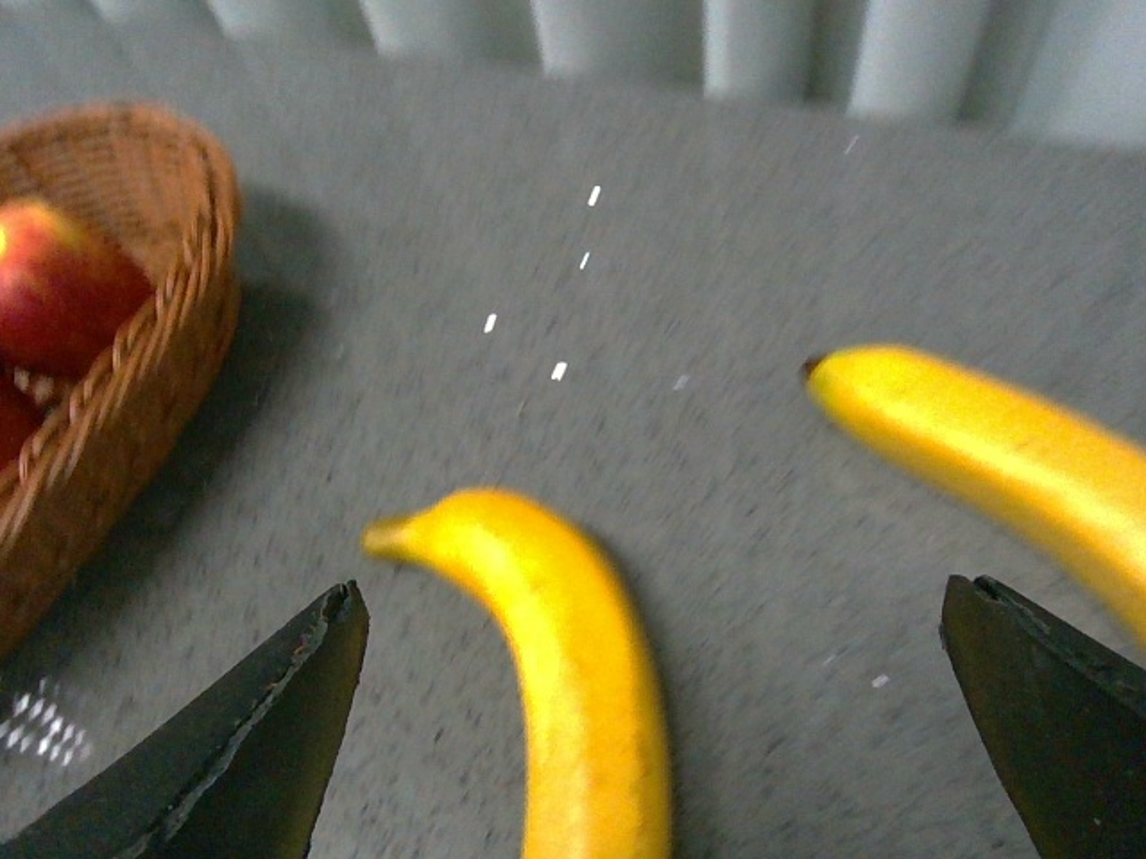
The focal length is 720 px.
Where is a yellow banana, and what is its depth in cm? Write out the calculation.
Location: (1009, 451)
Endpoints: (974, 506), (1049, 401)
Apparent size = sqrt((1049 - 974)^2 + (506 - 401)^2) = 129 px
True size: about 4.0 cm
Depth = focal length * true size / apparent size = 720 * 4.0 / 129 = 22.3 cm
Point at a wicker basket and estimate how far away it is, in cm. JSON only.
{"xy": [136, 170], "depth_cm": 37.7}
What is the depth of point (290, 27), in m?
0.540
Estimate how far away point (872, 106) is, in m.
0.375
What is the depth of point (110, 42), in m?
0.600
